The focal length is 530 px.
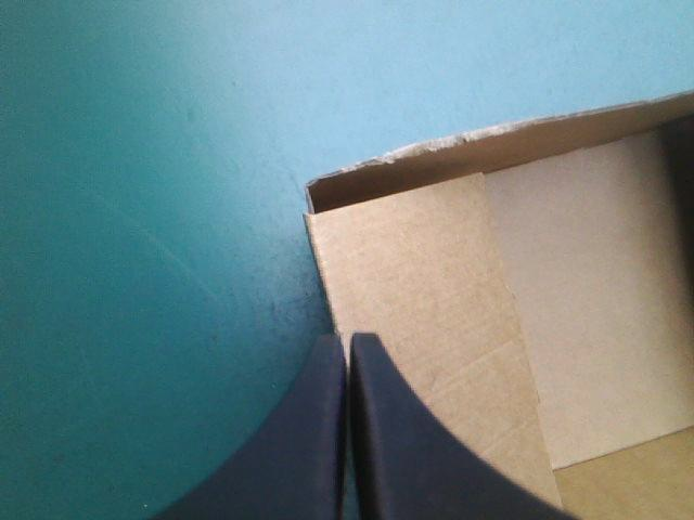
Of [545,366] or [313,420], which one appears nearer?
[313,420]

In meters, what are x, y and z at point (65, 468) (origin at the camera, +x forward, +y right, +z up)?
(0.319, -0.163, -0.139)

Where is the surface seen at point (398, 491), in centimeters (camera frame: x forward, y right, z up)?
(6.3, 0.6, -3.0)

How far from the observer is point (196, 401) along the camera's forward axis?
32.6 centimetres

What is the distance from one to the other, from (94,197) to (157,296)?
0.248 ft

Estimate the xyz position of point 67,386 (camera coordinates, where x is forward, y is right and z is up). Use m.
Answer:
(0.325, -0.165, -0.092)

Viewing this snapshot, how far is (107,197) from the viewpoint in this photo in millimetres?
345

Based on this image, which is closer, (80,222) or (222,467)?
(222,467)

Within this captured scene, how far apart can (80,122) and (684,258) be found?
1.298 feet

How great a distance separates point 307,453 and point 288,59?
328 millimetres

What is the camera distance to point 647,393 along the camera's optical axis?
0.328 m

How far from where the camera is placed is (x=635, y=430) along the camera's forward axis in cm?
32.3

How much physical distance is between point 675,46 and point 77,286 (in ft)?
1.396

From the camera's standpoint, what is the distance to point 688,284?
0.340 metres

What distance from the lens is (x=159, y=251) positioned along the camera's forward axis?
1.120ft

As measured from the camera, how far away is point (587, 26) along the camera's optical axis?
37.1 centimetres

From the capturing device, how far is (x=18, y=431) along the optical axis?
322 millimetres

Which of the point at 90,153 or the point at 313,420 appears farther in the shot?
the point at 90,153

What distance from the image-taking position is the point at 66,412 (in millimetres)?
323

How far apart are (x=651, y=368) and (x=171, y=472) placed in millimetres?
295

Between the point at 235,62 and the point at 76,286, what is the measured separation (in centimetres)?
17.8
